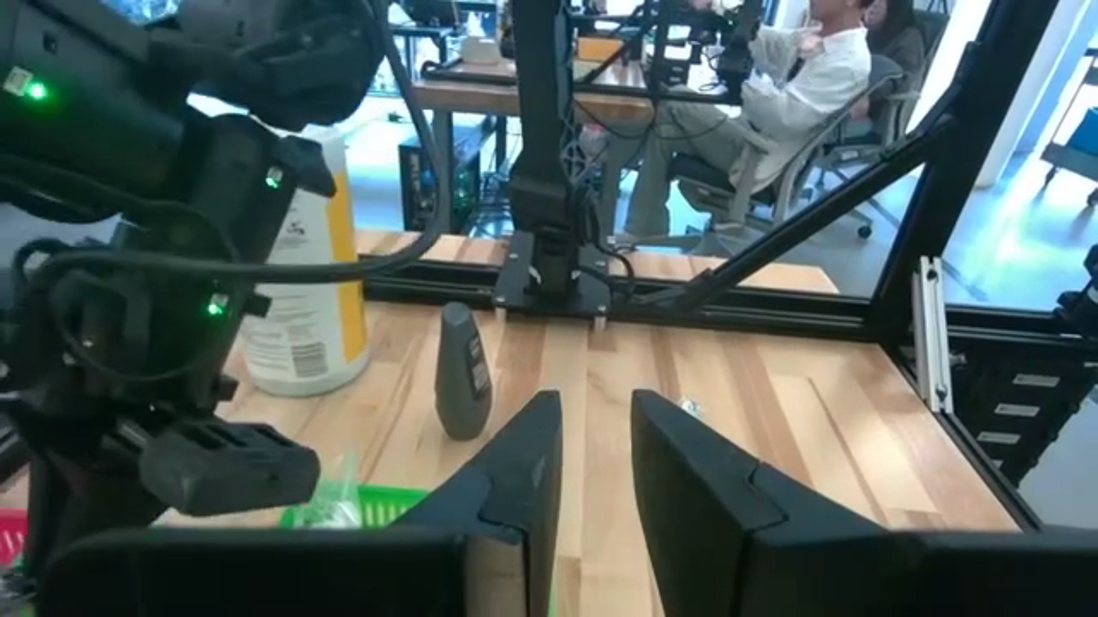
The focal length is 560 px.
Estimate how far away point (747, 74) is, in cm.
181.9
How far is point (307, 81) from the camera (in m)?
0.223
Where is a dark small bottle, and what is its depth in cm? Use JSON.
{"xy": [464, 379], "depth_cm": 41.1}
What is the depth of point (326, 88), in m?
0.233
